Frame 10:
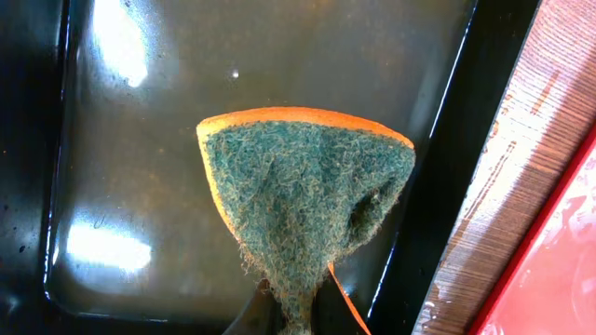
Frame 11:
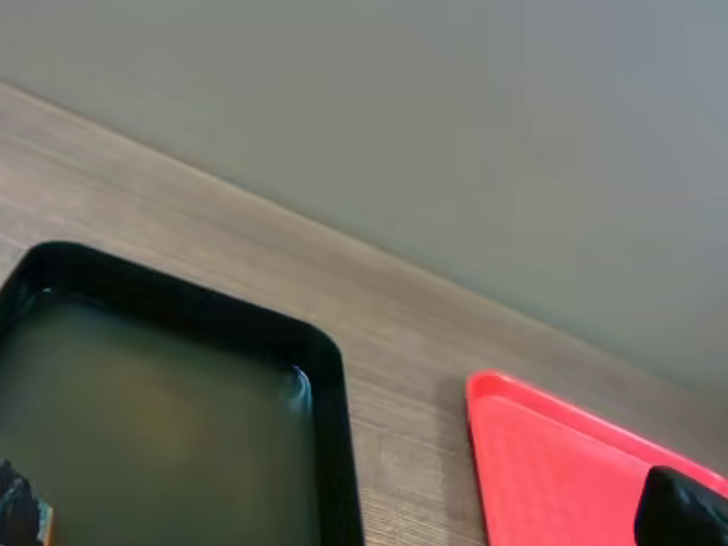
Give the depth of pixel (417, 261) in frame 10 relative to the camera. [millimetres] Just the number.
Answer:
156
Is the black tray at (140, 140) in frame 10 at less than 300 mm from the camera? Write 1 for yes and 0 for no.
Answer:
1
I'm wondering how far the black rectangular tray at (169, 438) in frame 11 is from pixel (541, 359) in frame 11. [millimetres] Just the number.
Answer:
408
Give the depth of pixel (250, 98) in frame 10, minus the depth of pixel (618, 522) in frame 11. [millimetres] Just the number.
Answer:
-285
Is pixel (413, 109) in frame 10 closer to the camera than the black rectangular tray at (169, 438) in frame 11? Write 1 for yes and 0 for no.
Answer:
1
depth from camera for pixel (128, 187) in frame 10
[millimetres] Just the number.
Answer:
146
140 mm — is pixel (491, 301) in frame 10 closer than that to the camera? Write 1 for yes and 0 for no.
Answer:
0
